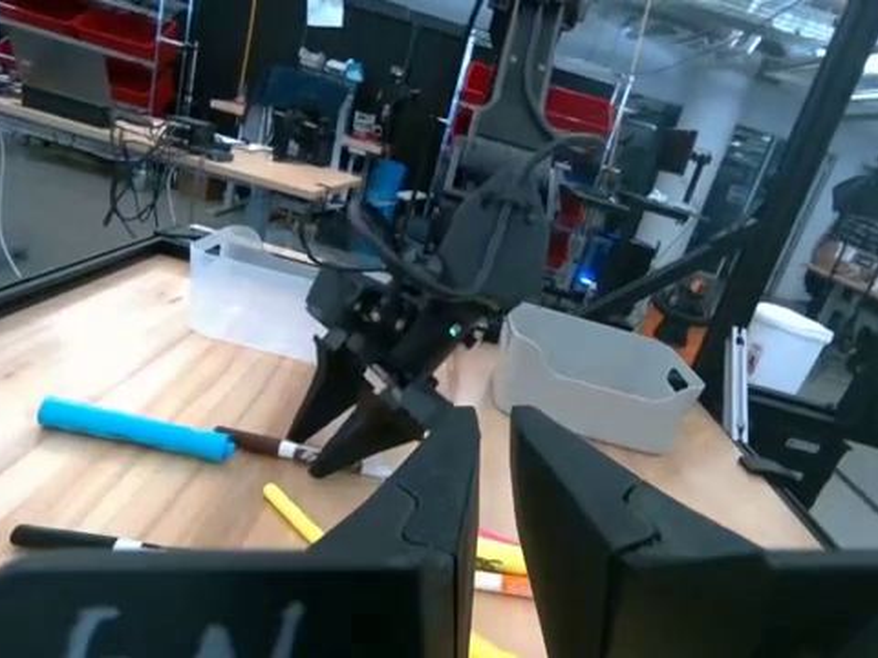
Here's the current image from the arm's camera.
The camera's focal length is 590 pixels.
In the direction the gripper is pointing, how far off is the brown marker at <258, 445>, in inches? About 10.3 inches, forward only.
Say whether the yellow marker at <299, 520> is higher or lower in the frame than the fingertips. In the frame, the yellow marker at <299, 520> appears lower than the fingertips.
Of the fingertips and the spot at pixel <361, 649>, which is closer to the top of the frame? The fingertips are nearer the top of the frame than the spot at pixel <361, 649>.
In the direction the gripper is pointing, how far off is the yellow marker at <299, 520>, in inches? About 7.7 inches, forward only.
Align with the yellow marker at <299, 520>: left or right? Pretty sure it's left.
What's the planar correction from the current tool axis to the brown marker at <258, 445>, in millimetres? You'd move 139 millimetres to the left and 157 millimetres down.
